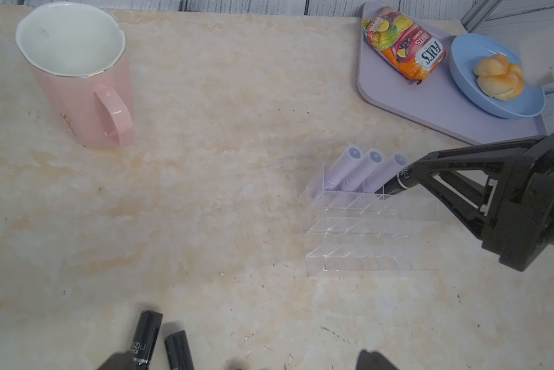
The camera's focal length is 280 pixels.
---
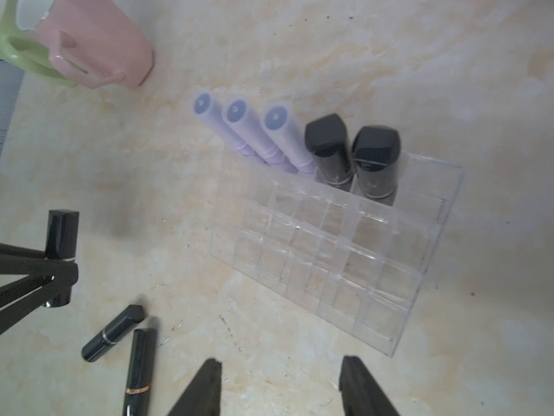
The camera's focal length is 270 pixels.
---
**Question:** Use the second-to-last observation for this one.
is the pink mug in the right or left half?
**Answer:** left

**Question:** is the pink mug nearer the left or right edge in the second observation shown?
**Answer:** left

